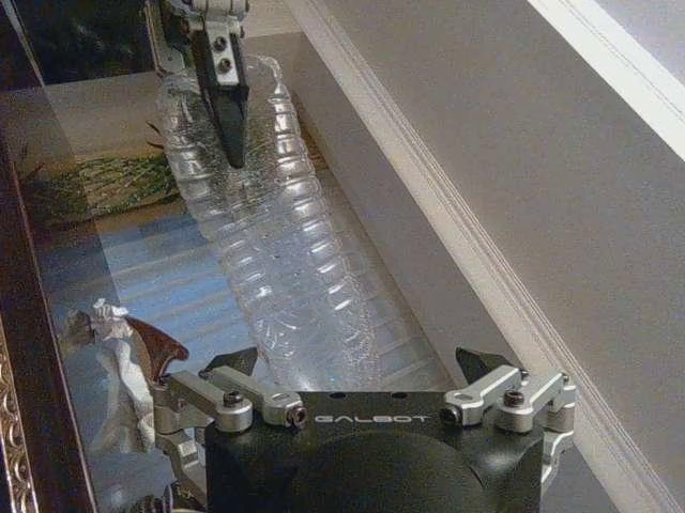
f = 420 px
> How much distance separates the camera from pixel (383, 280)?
The depth is 276.7 centimeters.
